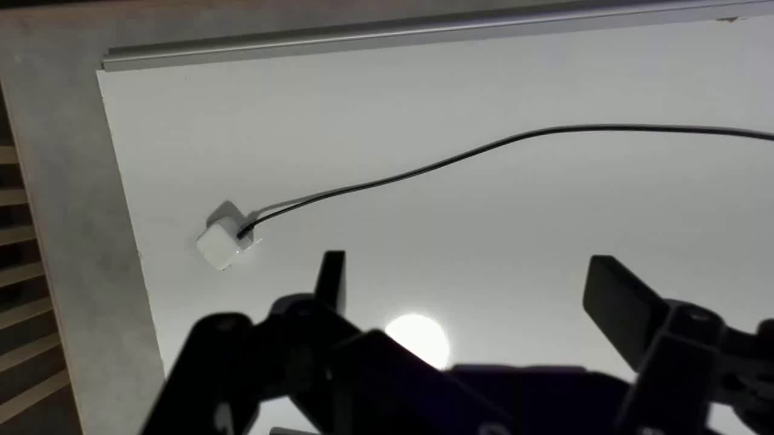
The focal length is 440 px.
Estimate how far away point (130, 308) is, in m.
0.582
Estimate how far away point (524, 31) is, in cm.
39.3
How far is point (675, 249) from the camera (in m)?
0.416
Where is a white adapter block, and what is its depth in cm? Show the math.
Location: (219, 245)
Edges: (205, 258), (239, 228)
Span in pixels = √((239 − 205)² + (258 − 228)²) = 45 px
Actual span ≈ 5.0 cm
Distance = focal length × actual span ÷ span in pixels = 440 × 5.0 ÷ 45 = 48.9 cm
